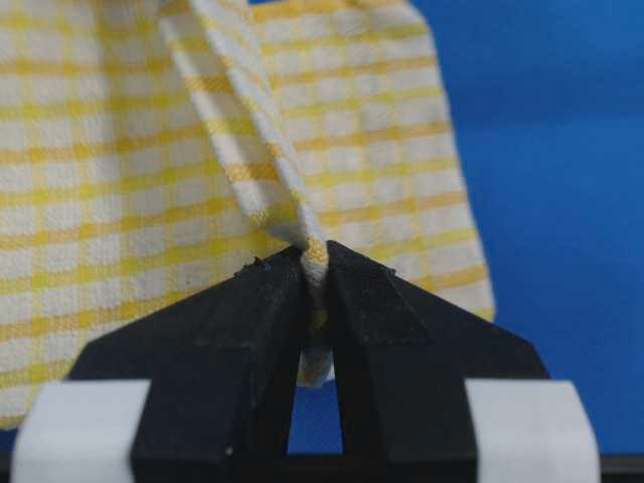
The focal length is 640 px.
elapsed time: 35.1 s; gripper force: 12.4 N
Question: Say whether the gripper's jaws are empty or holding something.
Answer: holding something

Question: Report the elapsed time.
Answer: 35.1 s

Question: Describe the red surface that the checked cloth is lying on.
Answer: the surface is blue, not red

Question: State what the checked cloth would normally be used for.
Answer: drying or wiping things

Question: What's the depth of the towel at pixel <152, 181> in this frame? Answer in a sentence.
Answer: The camera is 19.7 centimeters from the towel at pixel <152, 181>.

